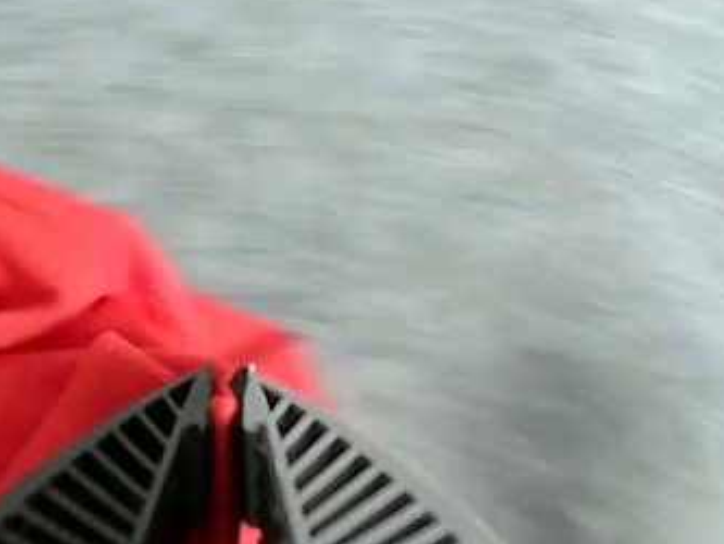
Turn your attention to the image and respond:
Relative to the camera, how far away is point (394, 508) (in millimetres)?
100

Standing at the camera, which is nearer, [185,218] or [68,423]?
[68,423]

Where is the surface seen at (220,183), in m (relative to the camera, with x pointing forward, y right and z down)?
(0.225, -0.033, -0.020)

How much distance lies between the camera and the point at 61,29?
0.224 metres

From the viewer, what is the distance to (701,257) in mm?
253

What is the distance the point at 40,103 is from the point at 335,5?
0.077 meters

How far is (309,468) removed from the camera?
107 mm

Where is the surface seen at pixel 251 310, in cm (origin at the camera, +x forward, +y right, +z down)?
(22.0, -2.5, 0.9)

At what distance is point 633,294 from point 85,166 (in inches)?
5.32

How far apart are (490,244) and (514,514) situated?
63 mm

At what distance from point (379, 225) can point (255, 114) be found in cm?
4.0

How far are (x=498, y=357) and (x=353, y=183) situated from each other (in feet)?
0.174

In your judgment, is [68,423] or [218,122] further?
[218,122]

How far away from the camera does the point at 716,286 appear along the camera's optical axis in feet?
0.830

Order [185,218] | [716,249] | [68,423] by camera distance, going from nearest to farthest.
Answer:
[68,423] → [185,218] → [716,249]

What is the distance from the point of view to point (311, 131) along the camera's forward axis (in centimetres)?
23.5

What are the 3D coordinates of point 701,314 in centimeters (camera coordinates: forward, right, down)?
(25.1, 8.3, 1.0)

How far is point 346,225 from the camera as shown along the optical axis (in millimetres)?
231

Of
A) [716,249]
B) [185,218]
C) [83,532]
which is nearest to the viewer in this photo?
[83,532]

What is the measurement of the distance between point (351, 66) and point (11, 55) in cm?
8.1

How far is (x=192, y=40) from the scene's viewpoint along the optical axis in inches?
9.15

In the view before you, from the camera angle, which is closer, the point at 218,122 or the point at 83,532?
the point at 83,532

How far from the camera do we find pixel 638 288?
24.8 cm
